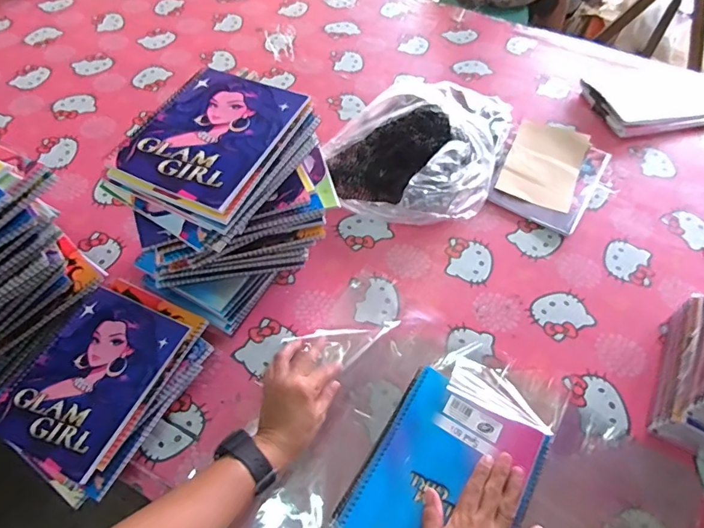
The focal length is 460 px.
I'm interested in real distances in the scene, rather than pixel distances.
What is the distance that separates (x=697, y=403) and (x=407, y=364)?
1.057 ft

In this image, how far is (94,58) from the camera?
3.235 ft

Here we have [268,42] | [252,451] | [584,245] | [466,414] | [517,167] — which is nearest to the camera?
[252,451]

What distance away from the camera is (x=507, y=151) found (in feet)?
2.78

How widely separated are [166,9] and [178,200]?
0.89m

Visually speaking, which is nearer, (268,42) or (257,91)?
(257,91)

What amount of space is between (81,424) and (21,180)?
273mm

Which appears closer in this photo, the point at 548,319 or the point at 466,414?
the point at 466,414

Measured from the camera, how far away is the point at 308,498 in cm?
52.4

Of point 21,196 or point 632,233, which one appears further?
point 632,233

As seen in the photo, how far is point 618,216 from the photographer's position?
2.575ft

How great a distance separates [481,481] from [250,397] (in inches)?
11.39

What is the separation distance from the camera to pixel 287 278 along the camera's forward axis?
692 mm

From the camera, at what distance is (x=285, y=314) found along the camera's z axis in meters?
0.66

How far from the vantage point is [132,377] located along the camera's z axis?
53.7cm

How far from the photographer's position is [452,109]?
0.83 m

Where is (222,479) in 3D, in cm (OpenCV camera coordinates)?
(-12.4, 20.6, 43.8)

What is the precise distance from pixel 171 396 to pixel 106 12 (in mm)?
1000

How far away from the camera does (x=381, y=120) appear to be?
81.3cm

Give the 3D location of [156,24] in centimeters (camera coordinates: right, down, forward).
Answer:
(-45.8, -55.9, 107.0)

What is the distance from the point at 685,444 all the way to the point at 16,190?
2.714ft

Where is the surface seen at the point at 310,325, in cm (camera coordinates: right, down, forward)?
(-5.8, 8.6, 64.7)

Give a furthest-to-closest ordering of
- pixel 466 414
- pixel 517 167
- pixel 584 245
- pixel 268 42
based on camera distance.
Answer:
pixel 268 42, pixel 517 167, pixel 584 245, pixel 466 414
